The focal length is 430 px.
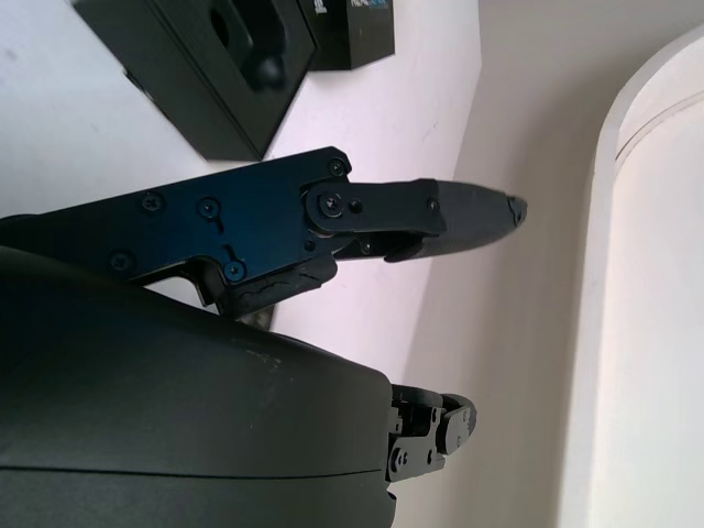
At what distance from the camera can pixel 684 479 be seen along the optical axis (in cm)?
48.1

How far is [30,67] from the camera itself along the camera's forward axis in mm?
151

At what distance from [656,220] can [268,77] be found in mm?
602

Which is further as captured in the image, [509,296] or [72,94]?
[509,296]

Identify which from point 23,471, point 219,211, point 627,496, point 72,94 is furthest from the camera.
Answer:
point 627,496

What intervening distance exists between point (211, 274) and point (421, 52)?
48.0 cm

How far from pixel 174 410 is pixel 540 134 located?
2.546 ft

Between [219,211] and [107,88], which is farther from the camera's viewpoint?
[107,88]

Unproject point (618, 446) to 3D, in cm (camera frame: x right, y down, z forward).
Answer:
(31.1, 21.8, 51.7)

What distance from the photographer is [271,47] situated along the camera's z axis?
0.747 feet

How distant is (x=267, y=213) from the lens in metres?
0.085

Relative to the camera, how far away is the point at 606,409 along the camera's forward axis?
0.538 m

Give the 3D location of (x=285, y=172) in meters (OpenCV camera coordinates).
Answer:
(-0.016, -0.019, 0.089)

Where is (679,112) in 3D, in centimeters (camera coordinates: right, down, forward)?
(48.1, -23.1, 64.7)

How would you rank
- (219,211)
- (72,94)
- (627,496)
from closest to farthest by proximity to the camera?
(219,211), (72,94), (627,496)

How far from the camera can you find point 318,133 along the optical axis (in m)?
0.309

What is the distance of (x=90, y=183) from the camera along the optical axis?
0.173 meters

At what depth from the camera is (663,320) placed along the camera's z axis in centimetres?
55.4

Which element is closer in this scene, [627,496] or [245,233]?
[245,233]

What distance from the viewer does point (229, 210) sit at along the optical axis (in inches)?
3.21

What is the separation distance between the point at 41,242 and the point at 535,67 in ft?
2.787

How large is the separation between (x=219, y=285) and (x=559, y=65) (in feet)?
2.756

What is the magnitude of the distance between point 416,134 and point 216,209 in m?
0.449
